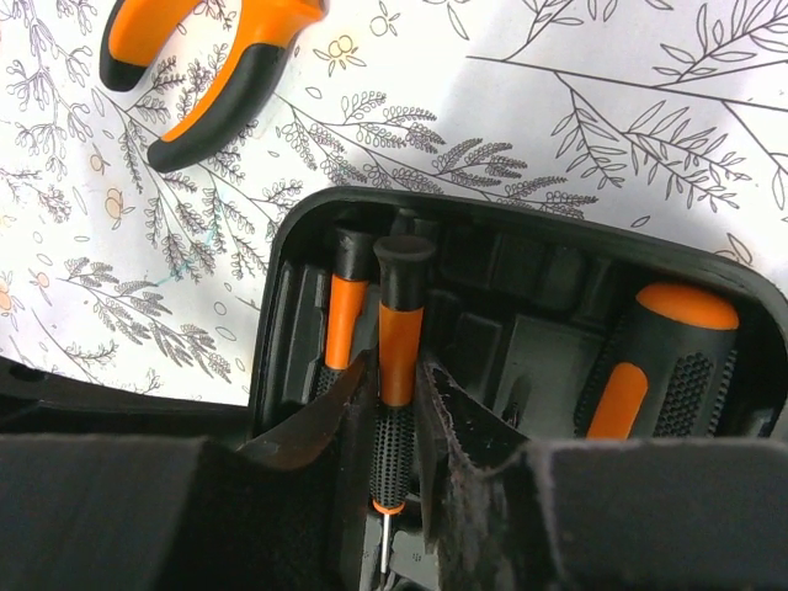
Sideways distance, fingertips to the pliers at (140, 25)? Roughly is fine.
left: 9 centimetres

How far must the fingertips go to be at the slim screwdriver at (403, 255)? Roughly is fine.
about 4 centimetres

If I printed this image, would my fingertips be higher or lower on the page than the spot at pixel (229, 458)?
higher

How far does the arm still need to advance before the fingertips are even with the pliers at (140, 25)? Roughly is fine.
about 10 centimetres

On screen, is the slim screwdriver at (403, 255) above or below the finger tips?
above

